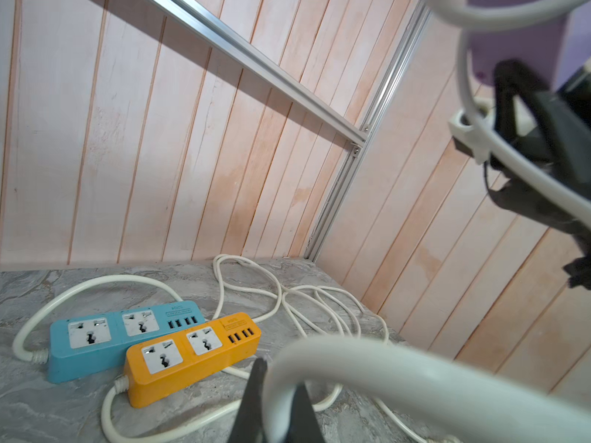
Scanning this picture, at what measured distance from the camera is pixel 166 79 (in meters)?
0.376

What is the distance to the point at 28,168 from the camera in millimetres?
304

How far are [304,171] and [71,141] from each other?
48.3 cm

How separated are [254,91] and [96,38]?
0.825 ft

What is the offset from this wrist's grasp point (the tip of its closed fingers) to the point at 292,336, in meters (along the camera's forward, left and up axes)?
(0.330, 0.000, -0.133)

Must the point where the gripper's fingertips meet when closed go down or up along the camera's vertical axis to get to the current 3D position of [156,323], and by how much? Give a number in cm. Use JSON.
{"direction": "down", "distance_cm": 6.4}

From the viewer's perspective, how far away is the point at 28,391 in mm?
204

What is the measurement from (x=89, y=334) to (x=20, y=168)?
0.758ft

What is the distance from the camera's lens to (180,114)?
409 mm

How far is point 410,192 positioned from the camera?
2.219 ft

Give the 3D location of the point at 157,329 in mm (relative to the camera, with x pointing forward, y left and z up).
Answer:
(283, 165, -120)

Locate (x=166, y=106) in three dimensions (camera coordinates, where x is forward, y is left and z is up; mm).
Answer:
(390, 210, 173)

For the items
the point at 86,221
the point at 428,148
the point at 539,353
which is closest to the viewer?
the point at 86,221

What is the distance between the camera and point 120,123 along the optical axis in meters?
0.357

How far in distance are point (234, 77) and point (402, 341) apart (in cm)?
62.9

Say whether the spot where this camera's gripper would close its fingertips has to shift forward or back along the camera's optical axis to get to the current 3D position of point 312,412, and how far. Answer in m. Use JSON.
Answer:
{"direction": "back", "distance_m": 0.028}

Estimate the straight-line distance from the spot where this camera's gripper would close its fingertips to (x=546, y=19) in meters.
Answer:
0.186

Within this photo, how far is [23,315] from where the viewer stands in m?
0.258

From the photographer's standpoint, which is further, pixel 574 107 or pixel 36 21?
pixel 36 21

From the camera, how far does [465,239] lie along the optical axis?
0.599 metres

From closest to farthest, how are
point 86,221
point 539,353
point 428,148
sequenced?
point 86,221 < point 539,353 < point 428,148

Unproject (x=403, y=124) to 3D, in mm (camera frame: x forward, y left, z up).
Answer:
(699, -288, 246)

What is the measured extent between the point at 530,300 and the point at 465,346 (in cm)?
15.5

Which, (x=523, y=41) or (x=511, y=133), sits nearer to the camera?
(x=523, y=41)

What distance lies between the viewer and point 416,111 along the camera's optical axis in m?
0.681

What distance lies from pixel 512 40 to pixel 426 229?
554mm

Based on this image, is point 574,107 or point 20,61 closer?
point 574,107
